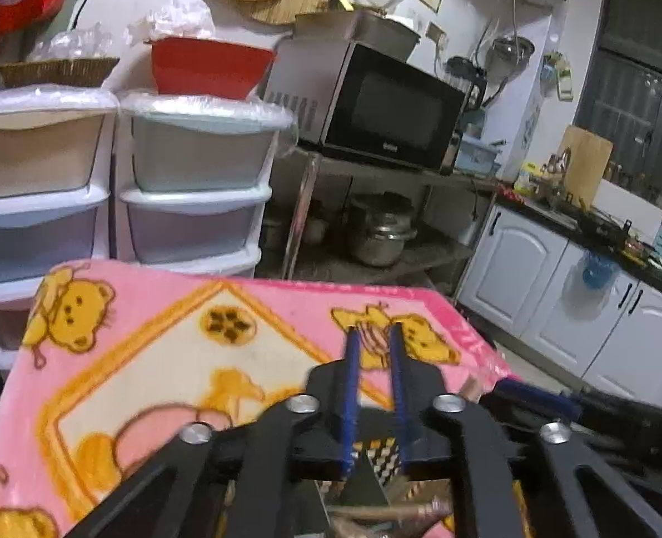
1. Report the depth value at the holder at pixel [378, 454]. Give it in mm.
262 millimetres
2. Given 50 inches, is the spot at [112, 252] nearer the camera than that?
Yes
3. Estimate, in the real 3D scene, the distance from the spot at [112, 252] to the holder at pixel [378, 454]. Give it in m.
0.658 metres
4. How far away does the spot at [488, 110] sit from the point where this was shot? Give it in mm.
1684 millimetres
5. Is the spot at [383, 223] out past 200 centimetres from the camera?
No
